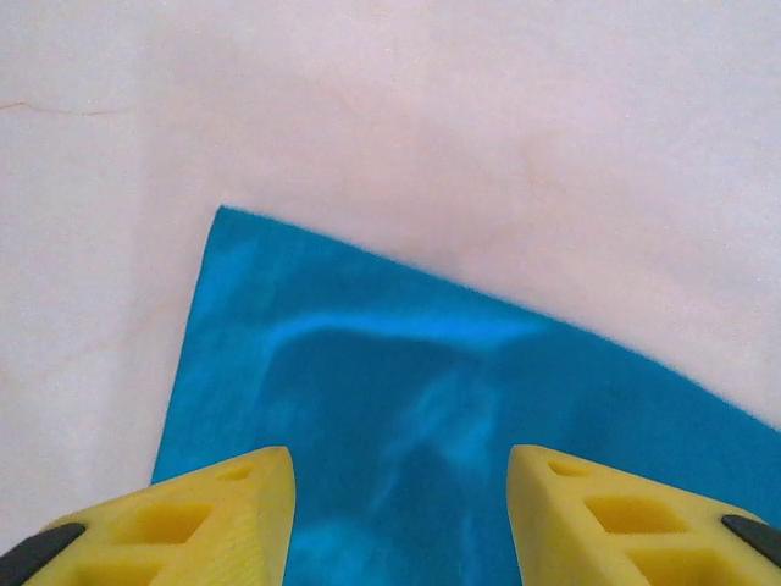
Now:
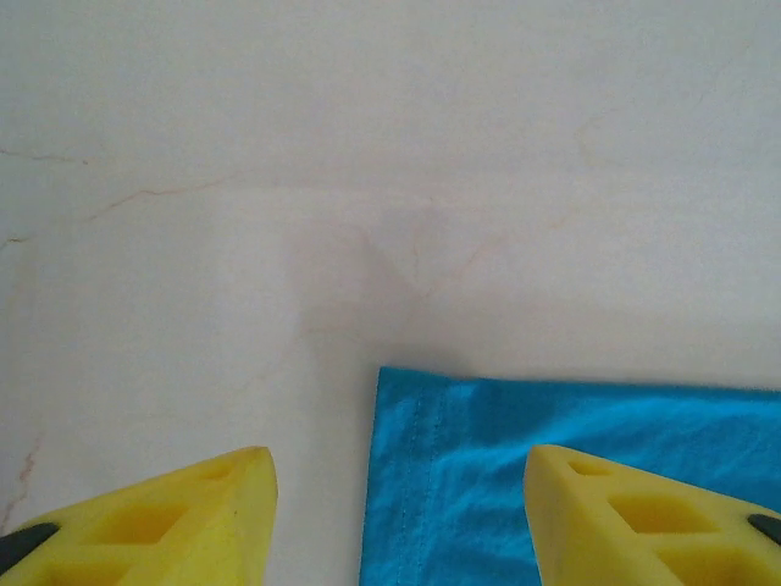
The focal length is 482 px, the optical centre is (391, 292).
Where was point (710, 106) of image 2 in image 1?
[677, 147]
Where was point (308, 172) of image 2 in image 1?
[211, 120]
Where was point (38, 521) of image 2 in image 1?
on the gripper
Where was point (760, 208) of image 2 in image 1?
[716, 274]
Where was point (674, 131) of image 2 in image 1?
[631, 165]
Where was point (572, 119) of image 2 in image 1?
[520, 126]
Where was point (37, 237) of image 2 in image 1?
out of view
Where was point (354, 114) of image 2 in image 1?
[277, 68]
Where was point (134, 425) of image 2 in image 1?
out of view
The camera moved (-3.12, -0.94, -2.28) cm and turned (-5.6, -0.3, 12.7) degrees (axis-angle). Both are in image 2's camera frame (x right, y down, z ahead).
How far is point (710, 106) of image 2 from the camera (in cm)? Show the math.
Same point in image 1: (677, 147)
Lens distortion: small
Corrected for the turn = (677, 147) rotated by (5.6, 0.3, -12.7) degrees = (646, 30)
Disparity in y = 30 - 106 = -76 px
Pixels from centre = 30 - 292 = -262 px
Depth = (focal length · move down - pixels from centre · move ahead) / disparity = (482 · (-0.94) - (-262) · (-2.28)) / (-76) = (-453.08 - 597.36) / (-76) = -1050.44 / (-76) = 13.8 cm
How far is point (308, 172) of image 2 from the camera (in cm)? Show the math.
Same point in image 1: (211, 120)
Lens distortion: small
Corrected for the turn = (211, 120) rotated by (5.6, 0.3, -12.7) degrees = (168, 112)
Disparity in x = 168 - 308 = -140 px
Pixels from centre = 168 - 391 = -223 px
Depth = (focal length · move right - pixels from centre · move ahead) / disparity = (482 · (-3.12) - (-223) · (-2.28)) / (-140) = (-1503.84 - 508.44) / (-140) = -2012.28 / (-140) = 14.4 cm
